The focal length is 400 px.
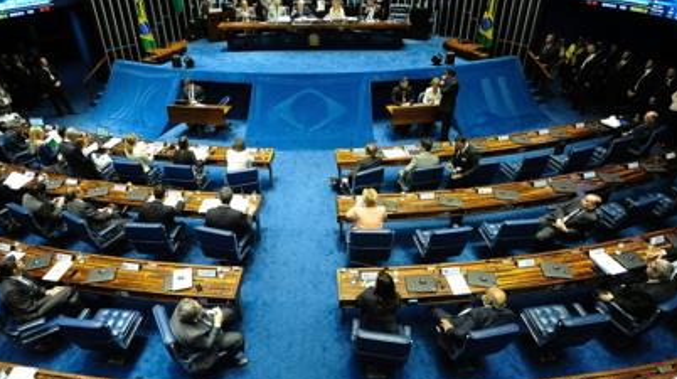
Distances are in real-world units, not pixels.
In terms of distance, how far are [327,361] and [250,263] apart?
2053 millimetres

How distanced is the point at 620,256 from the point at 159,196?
6329 millimetres

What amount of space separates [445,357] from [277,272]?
2634 millimetres

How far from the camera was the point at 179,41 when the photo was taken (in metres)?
14.1

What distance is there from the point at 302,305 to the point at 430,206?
2502 millimetres

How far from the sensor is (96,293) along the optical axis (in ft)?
17.3

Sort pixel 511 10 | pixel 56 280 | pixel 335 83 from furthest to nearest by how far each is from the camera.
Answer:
pixel 511 10 > pixel 335 83 > pixel 56 280

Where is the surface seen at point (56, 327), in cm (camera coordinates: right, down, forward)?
(-340, 165, 475)

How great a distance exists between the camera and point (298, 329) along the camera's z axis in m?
5.42

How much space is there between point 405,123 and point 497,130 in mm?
2384

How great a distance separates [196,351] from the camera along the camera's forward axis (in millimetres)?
4391

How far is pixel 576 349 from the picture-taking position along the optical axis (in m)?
5.33

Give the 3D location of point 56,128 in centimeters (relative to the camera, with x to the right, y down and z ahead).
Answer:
(-632, -136, 850)

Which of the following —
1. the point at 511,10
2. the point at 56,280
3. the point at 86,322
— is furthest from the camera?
the point at 511,10

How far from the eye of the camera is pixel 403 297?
4.88 meters

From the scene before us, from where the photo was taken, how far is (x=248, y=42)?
42.9 feet

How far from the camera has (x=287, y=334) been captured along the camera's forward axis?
534 cm

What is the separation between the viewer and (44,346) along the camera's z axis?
5.05 metres

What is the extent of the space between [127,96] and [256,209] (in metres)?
6.77

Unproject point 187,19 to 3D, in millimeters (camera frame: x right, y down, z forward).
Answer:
(-5717, -6438, 14348)

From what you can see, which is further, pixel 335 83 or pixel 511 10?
pixel 511 10

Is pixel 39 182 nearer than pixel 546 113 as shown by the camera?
Yes

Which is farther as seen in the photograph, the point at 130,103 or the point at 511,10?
the point at 511,10
